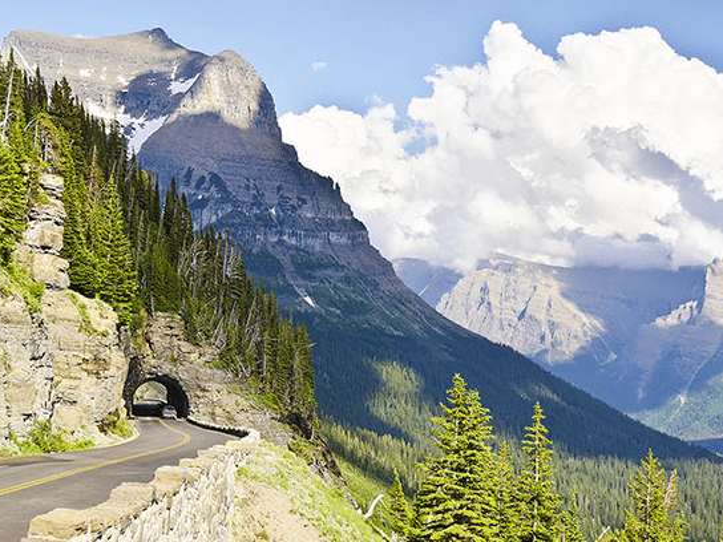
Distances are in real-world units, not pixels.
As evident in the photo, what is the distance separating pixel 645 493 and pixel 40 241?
54.9 metres

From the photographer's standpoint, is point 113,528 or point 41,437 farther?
point 41,437

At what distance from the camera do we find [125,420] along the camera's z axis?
51954 mm

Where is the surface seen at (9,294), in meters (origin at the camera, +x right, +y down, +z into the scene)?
(-17.41, 1.16, 32.66)

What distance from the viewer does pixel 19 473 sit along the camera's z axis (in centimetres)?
2147

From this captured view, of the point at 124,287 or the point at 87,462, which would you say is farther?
the point at 124,287

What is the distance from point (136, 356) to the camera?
77.2m

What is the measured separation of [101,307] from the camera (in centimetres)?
4935

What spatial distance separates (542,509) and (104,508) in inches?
1750

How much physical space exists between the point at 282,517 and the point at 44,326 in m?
18.6

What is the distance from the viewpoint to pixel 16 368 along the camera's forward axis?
32009mm

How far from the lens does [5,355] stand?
3115cm

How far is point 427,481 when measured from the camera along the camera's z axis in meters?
37.8

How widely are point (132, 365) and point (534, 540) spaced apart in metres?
47.8

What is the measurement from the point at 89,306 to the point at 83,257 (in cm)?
897

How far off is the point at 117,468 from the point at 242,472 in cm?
483

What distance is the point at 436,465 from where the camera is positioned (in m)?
38.6

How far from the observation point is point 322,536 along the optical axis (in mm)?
27106

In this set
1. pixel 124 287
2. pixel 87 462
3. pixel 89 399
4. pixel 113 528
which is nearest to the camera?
pixel 113 528

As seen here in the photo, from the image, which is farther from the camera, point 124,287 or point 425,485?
point 124,287

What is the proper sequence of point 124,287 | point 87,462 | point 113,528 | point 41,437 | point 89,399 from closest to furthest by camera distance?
point 113,528 → point 87,462 → point 41,437 → point 89,399 → point 124,287

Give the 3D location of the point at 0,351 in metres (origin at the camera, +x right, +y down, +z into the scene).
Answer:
(-16.76, 3.75, 30.59)

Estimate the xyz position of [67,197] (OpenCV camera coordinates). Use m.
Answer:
(-25.57, -6.41, 57.77)
